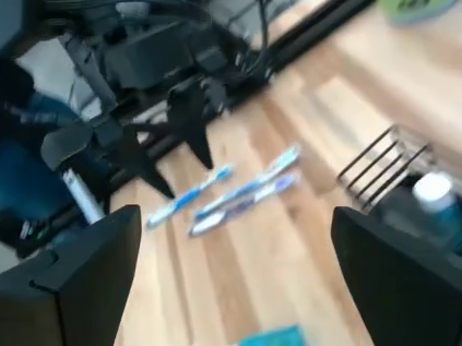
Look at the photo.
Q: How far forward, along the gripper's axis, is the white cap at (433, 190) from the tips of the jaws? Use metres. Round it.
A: about 0.15 m
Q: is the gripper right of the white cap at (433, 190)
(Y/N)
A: N
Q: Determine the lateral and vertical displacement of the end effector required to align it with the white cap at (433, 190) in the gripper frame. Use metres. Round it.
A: right by 0.17 m; down by 0.06 m
